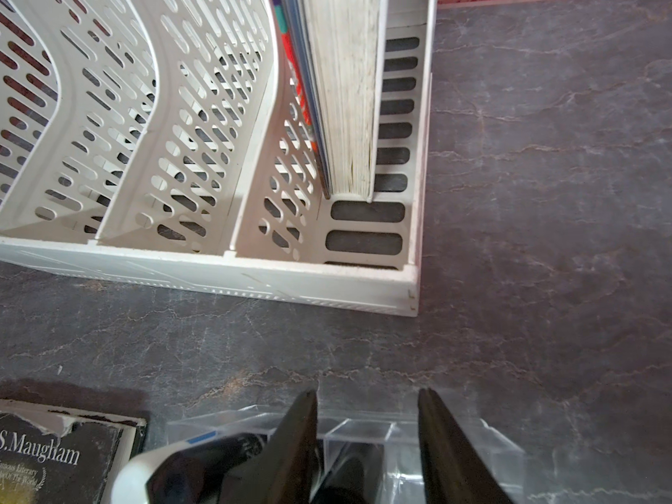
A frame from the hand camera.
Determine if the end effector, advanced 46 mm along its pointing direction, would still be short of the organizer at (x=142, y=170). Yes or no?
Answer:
yes
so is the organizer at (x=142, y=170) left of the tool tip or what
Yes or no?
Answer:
yes
